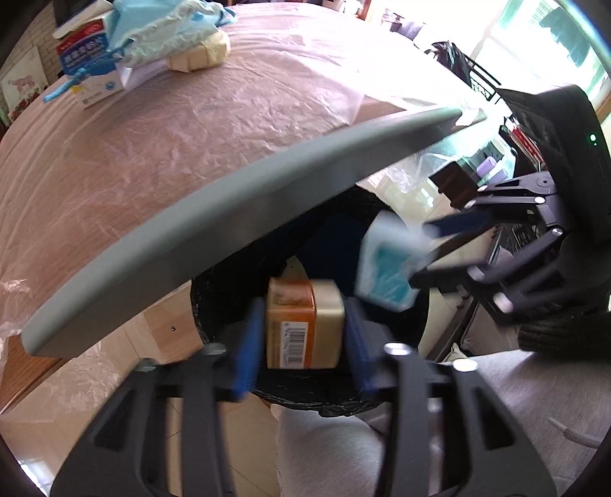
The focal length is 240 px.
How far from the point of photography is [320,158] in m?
0.077

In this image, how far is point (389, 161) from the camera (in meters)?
0.112

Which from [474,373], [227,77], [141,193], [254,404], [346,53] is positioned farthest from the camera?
[254,404]

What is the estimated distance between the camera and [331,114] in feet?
0.379

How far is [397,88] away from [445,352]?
906 millimetres

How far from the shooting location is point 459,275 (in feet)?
0.398

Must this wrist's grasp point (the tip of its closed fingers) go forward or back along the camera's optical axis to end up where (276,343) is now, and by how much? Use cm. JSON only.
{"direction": "back", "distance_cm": 3.1}

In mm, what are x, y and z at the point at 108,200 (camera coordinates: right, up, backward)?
(-89, 23, -78)

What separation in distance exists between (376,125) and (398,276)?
11.9 cm

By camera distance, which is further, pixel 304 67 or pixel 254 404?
pixel 254 404

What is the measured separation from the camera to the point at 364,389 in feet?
0.215

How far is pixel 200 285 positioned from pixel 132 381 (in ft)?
0.460

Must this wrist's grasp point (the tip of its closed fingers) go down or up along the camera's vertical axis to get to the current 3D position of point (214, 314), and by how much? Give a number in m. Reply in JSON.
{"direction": "down", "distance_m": 0.024}

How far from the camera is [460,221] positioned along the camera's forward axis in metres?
0.148

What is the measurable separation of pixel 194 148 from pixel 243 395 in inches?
4.08

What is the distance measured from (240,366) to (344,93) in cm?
16.1

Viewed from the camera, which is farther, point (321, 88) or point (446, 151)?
point (446, 151)

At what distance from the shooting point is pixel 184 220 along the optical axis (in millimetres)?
62

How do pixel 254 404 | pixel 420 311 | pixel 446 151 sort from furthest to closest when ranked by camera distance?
pixel 254 404 > pixel 446 151 > pixel 420 311

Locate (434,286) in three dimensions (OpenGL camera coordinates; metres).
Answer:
(0.089, -0.025, -0.140)

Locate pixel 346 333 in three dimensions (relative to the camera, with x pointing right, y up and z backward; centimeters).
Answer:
(1.9, -3.6, -9.6)

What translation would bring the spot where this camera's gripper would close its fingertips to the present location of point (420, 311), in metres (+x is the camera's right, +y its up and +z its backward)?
(0.125, -0.031, -0.091)

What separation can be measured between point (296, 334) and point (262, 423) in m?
0.868

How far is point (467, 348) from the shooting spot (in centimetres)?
65.3

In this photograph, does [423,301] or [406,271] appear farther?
[423,301]

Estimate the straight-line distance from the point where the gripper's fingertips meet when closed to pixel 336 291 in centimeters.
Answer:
3.0

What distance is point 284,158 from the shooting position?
7.3 centimetres
